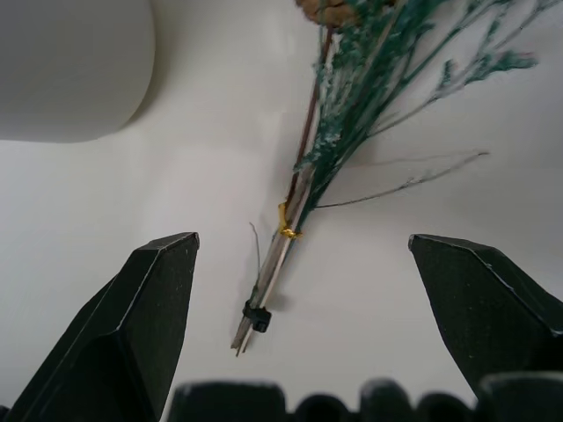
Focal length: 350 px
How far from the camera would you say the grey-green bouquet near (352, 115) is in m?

0.122

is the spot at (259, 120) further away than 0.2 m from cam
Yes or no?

no

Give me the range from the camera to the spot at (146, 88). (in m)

0.140

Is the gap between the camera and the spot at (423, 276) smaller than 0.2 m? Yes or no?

yes

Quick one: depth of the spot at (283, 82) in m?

0.135

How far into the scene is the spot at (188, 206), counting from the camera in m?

0.160

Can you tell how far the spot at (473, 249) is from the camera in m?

0.076

